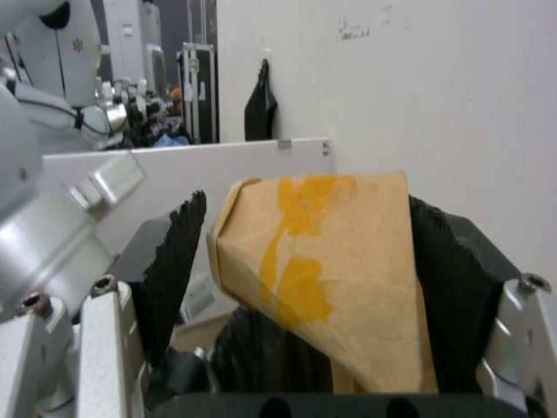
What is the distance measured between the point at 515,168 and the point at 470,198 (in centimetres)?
8.9

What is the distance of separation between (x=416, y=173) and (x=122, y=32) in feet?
10.664

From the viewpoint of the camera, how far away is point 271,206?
0.136 metres

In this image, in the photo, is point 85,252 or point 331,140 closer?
point 85,252

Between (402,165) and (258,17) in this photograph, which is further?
(258,17)

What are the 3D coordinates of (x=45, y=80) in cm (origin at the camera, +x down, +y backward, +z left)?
(-34.6, -99.5, 83.3)

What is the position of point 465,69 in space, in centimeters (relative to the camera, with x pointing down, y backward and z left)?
(-21.4, -57.1, -37.7)

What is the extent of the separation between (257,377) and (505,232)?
21.11 inches

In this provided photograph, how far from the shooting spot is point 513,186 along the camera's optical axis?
519 millimetres

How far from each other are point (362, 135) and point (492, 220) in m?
0.378

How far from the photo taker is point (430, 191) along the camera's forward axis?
66.3cm

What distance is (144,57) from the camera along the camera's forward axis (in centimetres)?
301.2

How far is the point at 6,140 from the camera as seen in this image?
0.567 ft

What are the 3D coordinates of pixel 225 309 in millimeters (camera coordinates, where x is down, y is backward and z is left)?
(228, -861, 164)

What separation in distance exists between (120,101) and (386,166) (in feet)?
2.987

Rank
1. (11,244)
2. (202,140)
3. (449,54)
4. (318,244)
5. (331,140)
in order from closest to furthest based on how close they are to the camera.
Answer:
(318,244)
(11,244)
(449,54)
(331,140)
(202,140)

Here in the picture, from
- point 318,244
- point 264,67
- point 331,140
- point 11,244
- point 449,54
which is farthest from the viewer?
point 264,67

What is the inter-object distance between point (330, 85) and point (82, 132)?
2.792 ft

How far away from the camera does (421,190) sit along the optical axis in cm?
68.1

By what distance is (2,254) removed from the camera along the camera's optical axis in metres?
0.172

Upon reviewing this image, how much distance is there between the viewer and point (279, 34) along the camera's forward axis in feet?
3.924

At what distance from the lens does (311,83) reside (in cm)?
102.9

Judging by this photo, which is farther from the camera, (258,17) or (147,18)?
(147,18)
